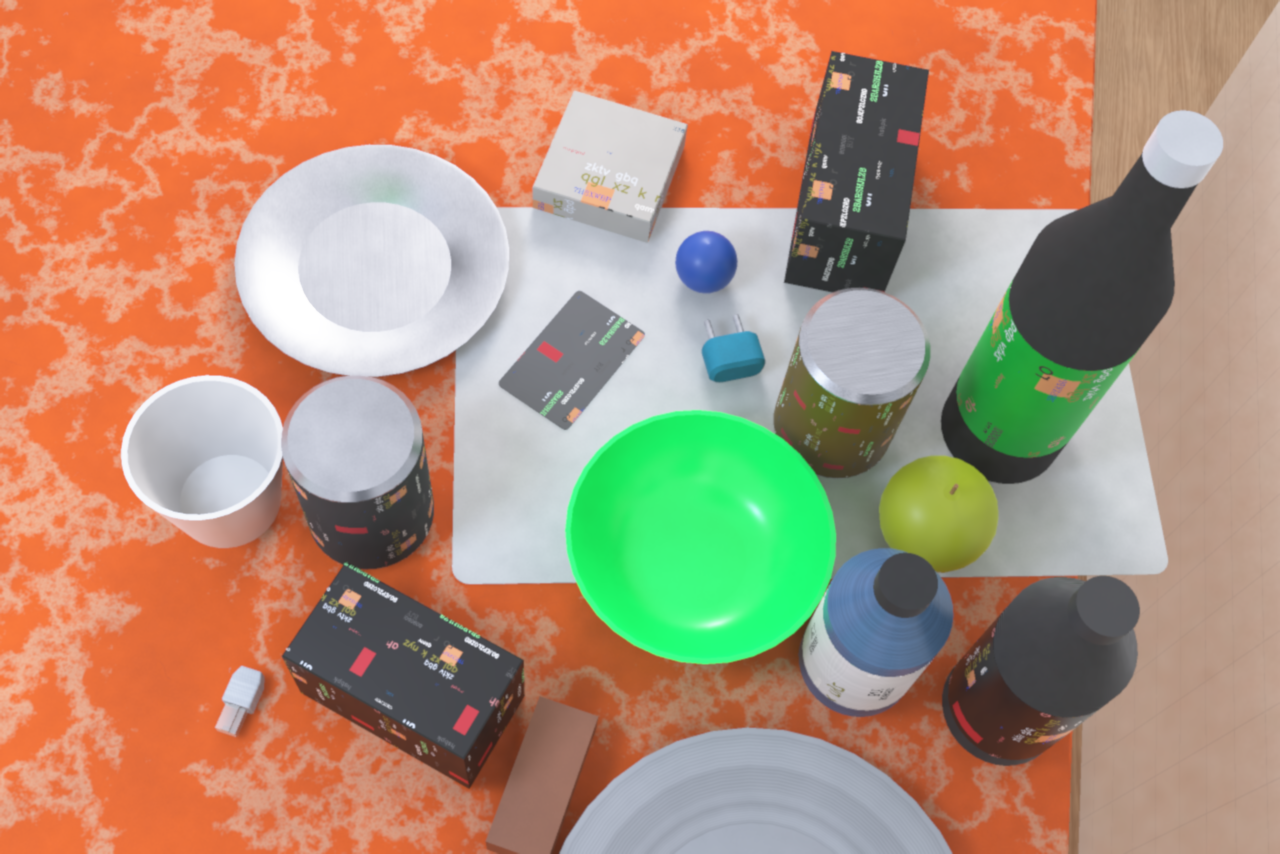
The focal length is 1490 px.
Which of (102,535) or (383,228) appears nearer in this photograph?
(102,535)

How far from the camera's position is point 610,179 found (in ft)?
3.174

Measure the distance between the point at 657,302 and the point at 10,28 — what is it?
19.13 inches

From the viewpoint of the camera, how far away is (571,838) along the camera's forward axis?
79.5 centimetres

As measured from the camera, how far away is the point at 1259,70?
4.795 ft

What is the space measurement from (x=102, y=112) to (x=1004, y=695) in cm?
68.7

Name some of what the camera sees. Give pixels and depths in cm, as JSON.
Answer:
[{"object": "box", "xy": [609, 166], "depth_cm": 97.2}, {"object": "bottle", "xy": [1077, 312], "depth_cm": 74.7}]

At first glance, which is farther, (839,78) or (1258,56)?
(1258,56)

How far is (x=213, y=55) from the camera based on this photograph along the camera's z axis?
102.2 centimetres

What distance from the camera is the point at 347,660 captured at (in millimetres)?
773

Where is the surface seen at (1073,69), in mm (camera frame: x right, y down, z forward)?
(309, -255, 1064)

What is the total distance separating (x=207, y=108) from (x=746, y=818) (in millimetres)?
583

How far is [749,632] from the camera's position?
2.784 ft

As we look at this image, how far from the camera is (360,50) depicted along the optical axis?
1.032 meters

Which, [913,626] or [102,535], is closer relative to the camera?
[913,626]

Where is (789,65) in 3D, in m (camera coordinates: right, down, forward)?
(0.105, -0.254, 1.049)

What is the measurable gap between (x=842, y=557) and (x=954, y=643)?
8.2cm

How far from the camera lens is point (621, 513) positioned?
88.3cm
